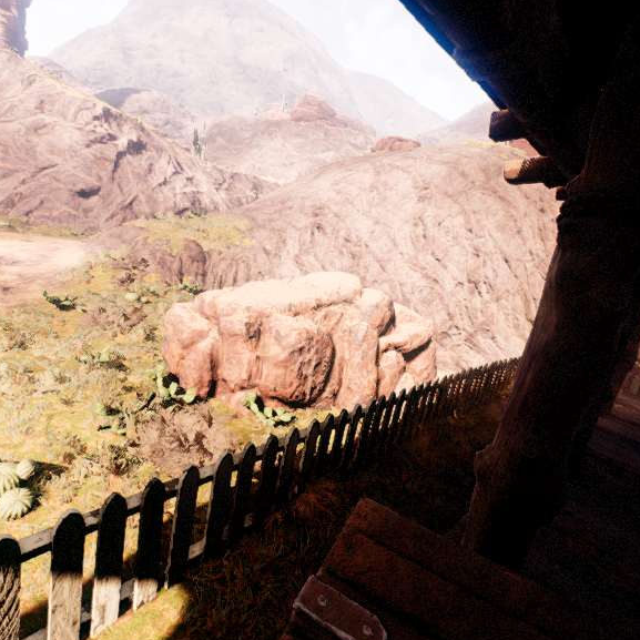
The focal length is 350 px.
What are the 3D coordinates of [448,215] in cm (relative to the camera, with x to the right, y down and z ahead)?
(492, -401, 1363)

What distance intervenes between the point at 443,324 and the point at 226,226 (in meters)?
10.5

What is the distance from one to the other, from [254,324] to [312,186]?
48.5 ft

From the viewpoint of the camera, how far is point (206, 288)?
1262 centimetres

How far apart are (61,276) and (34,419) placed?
339 inches

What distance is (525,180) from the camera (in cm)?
283

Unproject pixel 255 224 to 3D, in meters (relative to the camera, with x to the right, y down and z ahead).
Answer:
(-2.95, -4.39, 16.18)

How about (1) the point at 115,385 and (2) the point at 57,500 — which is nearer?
(2) the point at 57,500

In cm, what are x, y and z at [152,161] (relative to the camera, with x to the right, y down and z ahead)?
(-1382, -1312, 2889)

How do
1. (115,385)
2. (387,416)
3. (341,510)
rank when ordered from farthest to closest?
(115,385) → (387,416) → (341,510)

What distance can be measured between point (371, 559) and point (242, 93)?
94.7 m

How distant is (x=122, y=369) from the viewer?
19.3 ft

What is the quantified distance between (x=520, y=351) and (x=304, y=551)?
9.94 metres

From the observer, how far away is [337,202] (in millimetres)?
15875

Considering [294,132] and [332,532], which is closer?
[332,532]

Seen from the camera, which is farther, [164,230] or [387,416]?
[164,230]

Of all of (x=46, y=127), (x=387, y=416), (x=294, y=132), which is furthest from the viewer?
(x=294, y=132)

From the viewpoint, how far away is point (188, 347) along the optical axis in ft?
17.8

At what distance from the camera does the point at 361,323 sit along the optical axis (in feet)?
19.6

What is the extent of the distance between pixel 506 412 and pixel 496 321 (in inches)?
424

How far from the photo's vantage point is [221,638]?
2405 mm

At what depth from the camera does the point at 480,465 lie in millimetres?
1692

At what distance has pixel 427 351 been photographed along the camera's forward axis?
23.4ft
